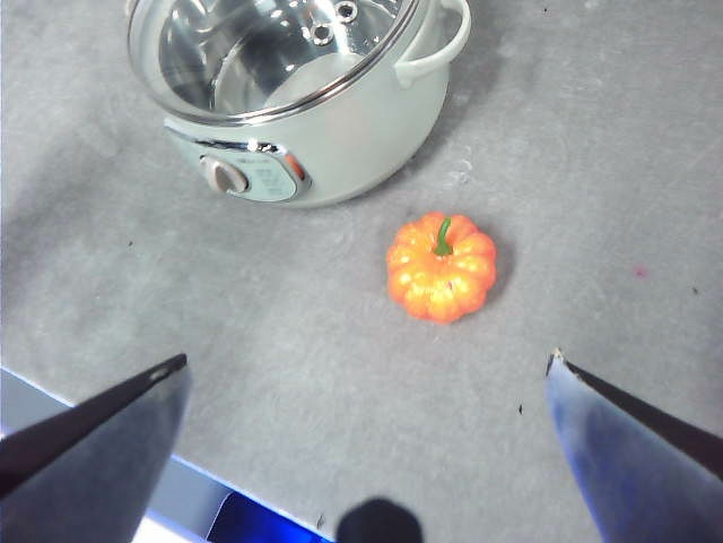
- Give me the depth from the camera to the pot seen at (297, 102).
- approx. 33.4 centimeters
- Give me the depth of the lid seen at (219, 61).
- approx. 48.6 centimeters
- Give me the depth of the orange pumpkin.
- approx. 36.4 centimeters
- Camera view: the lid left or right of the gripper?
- left
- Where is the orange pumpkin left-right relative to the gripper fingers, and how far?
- 5.1 centimeters to the right
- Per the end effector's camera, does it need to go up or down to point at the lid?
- up
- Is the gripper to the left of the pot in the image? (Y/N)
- N
